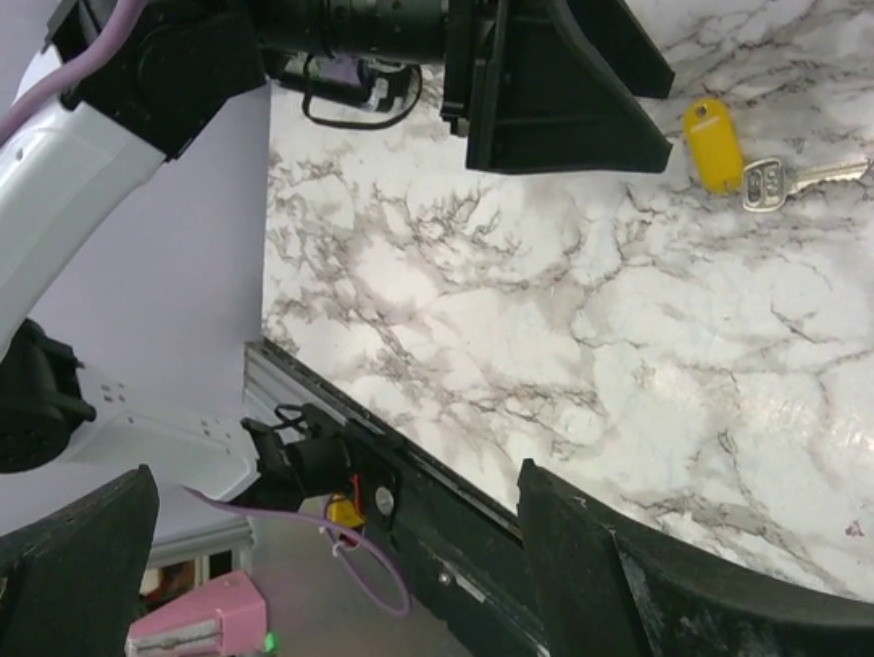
For 'the gripper does not have the yellow tag near (x=710, y=136) on its ___ side' to be inaccurate in the camera view, which word goes in the blank, left or right? right
If I widen the canvas only on the side where the silver key near (x=768, y=181) lies relative to the gripper, do I extend the left or right edge? right
If this photo were cropped to just its left half, would most of the yellow tag near (x=710, y=136) survive the crop? no
